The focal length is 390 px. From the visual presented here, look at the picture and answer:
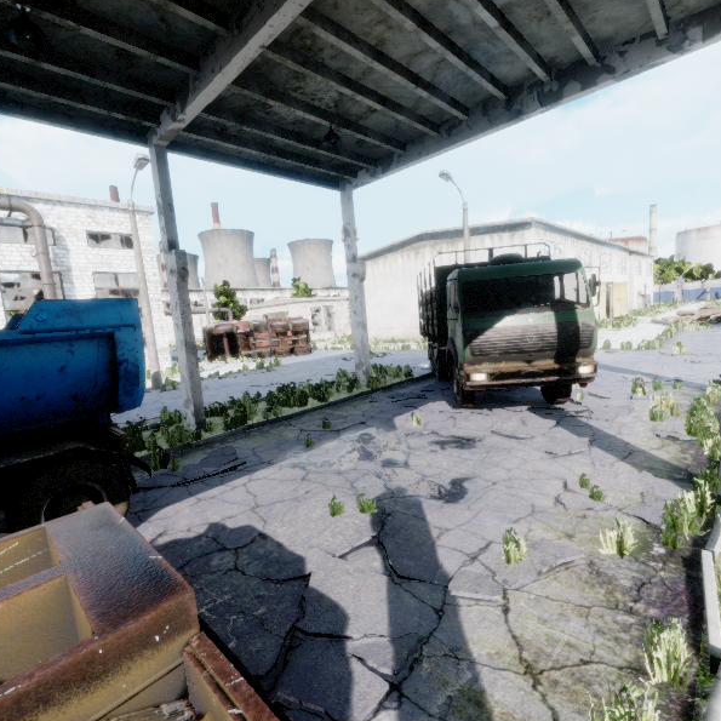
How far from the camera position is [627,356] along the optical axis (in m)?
17.2

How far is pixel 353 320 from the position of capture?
616 inches

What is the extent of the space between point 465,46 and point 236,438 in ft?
34.5

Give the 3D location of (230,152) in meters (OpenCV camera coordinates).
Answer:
(-3.97, -6.34, 11.75)

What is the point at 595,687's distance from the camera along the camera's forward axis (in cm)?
281

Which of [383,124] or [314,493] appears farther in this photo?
[383,124]

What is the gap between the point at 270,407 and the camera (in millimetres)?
11786

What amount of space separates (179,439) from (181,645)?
28.7 feet

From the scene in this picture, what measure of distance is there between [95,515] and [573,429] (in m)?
8.58

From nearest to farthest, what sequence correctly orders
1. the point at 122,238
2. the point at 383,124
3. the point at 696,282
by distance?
the point at 383,124, the point at 122,238, the point at 696,282

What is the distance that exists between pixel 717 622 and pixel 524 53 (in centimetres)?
1039

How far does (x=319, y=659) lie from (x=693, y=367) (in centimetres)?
1606

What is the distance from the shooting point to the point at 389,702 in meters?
2.80

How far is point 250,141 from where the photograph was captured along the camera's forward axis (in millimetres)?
11223

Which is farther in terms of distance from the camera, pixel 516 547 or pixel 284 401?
pixel 284 401

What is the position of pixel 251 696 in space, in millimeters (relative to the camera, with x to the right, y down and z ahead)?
(-393, 1206, 1376)

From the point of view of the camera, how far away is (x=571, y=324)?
870 cm

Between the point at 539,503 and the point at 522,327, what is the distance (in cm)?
444

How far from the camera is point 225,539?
5065 millimetres

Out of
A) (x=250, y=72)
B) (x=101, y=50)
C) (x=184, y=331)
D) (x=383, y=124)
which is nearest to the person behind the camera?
(x=101, y=50)

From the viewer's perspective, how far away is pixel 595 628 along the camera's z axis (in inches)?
130

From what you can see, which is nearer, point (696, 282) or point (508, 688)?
point (508, 688)

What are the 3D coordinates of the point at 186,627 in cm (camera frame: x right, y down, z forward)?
(-75, 115, 164)
